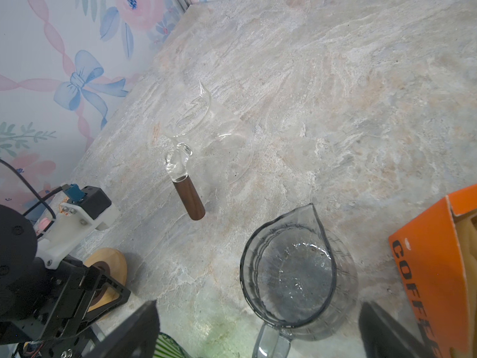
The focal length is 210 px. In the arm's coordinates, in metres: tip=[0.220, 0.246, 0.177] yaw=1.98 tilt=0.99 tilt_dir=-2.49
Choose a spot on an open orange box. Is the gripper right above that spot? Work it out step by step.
Open orange box: pixel (433, 251)
Going straight down, the gripper lands at: (311, 311)
Error right in the image ≈ 0.099 m
Error up in the image ≈ 0.033 m
Image right, in the arm's axes = (cos(yaw), sin(yaw)) = (cos(1.98), sin(1.98)) = (-0.398, 0.917)
Image up, in the arm's axes = (-sin(yaw), cos(yaw)) = (-0.917, -0.398)
Move = error right × image right + error up × image up = 0.099 × (-0.398, 0.917) + 0.033 × (-0.917, -0.398) = (-0.070, 0.078) m
Target = tip + move = (0.220, 0.246) + (-0.070, 0.078) = (0.150, 0.324) m
Length of the move = √((-0.070)² + 0.078²) = 0.105 m
Lined up (within 0.02 m)? 0.105 ≥ 0.02, so no
